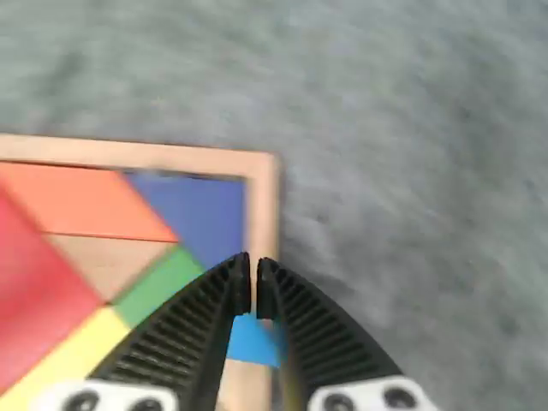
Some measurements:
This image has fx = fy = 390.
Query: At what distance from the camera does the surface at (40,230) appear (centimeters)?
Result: 15.5
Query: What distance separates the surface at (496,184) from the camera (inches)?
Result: 6.7
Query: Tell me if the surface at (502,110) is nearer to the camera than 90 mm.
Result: No.
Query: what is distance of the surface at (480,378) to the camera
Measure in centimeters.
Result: 16.6
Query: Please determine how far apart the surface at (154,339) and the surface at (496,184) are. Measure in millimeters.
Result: 155
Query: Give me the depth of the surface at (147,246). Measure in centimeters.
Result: 15.6
